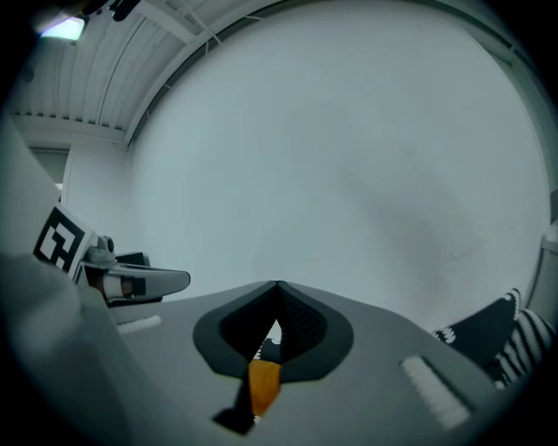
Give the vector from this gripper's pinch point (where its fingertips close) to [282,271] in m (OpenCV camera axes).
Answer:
(0.014, 0.113, 0.305)

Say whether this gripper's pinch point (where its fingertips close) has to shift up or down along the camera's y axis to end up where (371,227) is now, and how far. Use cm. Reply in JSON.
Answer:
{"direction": "up", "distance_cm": 3.3}

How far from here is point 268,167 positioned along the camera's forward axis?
412 millimetres

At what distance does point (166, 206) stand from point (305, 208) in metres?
0.775

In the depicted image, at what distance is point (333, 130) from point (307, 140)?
0.084m

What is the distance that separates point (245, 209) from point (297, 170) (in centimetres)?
21.6

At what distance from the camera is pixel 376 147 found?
281 mm

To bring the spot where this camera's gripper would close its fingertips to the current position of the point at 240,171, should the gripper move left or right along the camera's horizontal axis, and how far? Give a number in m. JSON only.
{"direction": "left", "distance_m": 0.137}

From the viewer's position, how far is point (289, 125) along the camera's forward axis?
37.8 centimetres

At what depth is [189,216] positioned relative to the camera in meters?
0.553

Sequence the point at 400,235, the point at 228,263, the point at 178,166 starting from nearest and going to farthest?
the point at 400,235 < the point at 228,263 < the point at 178,166

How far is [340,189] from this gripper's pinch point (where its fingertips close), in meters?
0.310

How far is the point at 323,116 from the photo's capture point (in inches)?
13.17

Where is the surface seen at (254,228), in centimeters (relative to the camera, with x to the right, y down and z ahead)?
(-8.6, 2.8, 43.6)

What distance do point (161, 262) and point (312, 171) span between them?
1020 mm

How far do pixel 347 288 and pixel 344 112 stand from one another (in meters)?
0.524

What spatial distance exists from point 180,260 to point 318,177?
76.0cm

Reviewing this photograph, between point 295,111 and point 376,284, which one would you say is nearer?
point 376,284

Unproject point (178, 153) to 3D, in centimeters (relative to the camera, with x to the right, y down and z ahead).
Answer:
(-57.8, -37.9, 59.6)

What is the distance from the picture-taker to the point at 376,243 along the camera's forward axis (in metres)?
0.303

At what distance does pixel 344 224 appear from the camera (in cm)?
33.2

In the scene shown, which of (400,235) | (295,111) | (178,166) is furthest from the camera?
(178,166)

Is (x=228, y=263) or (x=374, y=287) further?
(x=228, y=263)

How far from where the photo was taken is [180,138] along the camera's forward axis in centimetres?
59.6

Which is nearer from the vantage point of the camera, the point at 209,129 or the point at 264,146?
the point at 264,146

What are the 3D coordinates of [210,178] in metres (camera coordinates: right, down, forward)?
(-0.292, -0.178, 0.505)

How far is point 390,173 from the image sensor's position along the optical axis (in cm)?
27.5
